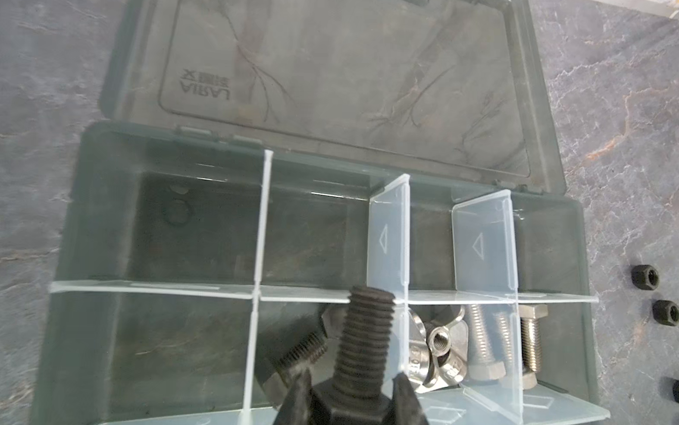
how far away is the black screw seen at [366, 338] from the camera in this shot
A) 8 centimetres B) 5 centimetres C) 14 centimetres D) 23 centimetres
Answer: A)
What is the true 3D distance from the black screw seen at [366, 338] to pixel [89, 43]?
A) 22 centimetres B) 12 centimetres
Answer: A)
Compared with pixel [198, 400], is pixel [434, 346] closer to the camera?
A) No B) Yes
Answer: A)
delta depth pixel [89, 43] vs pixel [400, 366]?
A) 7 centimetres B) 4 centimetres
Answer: B)
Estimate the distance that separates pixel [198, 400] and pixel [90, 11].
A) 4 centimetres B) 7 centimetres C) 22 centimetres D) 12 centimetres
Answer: C)
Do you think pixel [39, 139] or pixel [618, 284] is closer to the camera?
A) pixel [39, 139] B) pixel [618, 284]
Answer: A)
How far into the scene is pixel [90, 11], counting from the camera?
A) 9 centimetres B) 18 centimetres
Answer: B)
